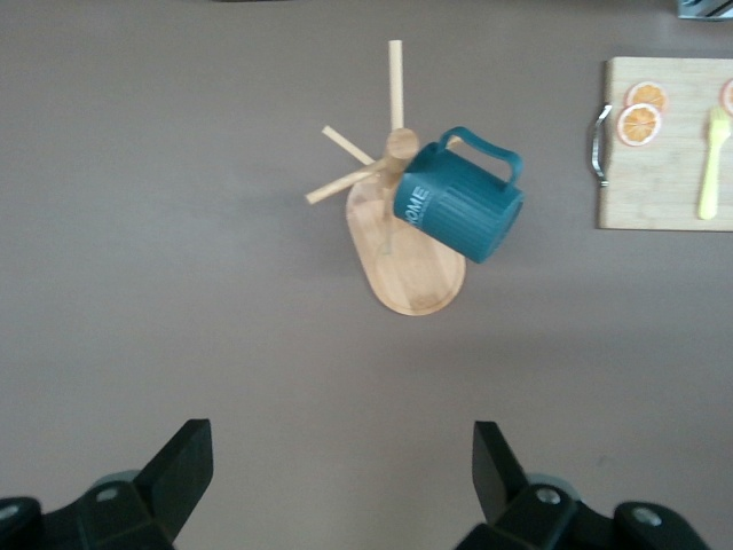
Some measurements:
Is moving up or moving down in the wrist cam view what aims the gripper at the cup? Up.
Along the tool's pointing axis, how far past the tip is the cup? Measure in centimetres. 23.1 cm.
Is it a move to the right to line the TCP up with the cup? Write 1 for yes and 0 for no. 1
